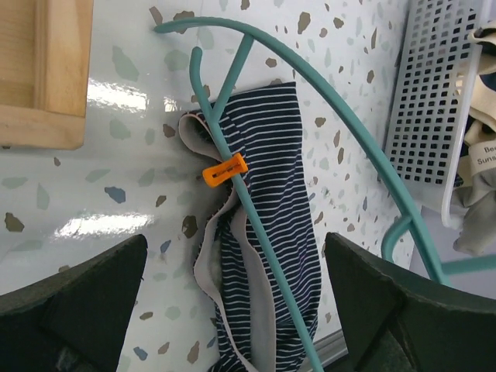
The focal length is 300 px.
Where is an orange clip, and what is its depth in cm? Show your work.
Position in the image: (215, 174)
Endpoints: (206, 180), (243, 161)
Apparent size = sqrt((243 - 206)^2 + (180 - 161)^2) = 42 px
Actual size: about 2.7 cm
Depth = focal length * actual size / apparent size = 300 * 2.7 / 42 = 19.3 cm
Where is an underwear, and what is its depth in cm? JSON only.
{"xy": [259, 340], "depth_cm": 27.2}
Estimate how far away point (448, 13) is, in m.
0.361
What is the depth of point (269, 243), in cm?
20.1
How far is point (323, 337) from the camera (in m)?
0.422
